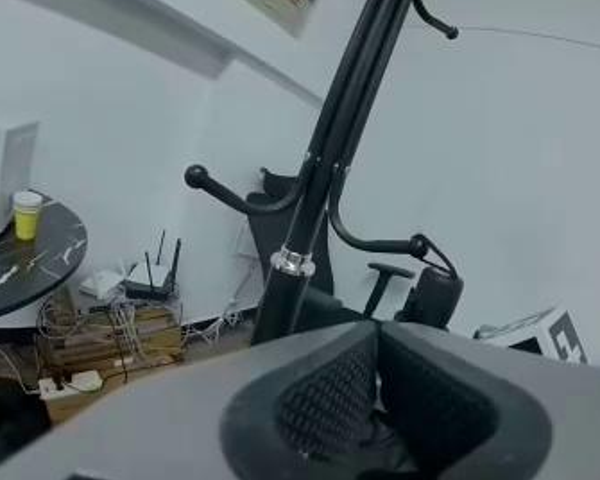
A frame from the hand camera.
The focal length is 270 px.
Out of the point at [217, 95] and the point at [351, 310], closest to the camera is the point at [217, 95].
Out of the point at [199, 131] and the point at [353, 233], closest to the camera is the point at [199, 131].
Out of the point at [556, 167] and the point at [462, 70], closest to the camera is the point at [556, 167].
Seen from the camera, the point at [262, 201] lies at a depth of 126 cm.
A straight line from the point at [351, 310] to the point at [199, 131] would be 114 cm long.
